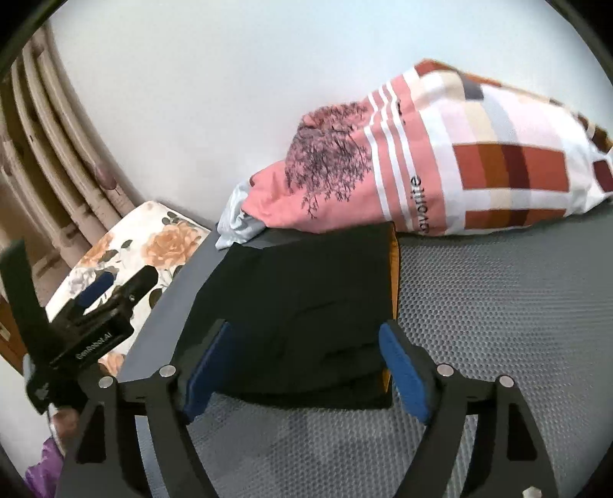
In terms of distance from the camera, by what margin does the grey textured mat near (498, 307) exceed point (389, 438)?
Answer: 0.03 m
For point (183, 151) and point (317, 432), whose distance to the camera is larger?
Answer: Point (183, 151)
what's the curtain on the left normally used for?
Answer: covering a window
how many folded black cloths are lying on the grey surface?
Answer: there's one folded black cloth.
Work out how far the black pants near (303, 303) is from the camera's viewpoint.
Answer: 0.23 m
Looking at this photo, what's the depth of point (211, 293)?
Answer: 0.32 m
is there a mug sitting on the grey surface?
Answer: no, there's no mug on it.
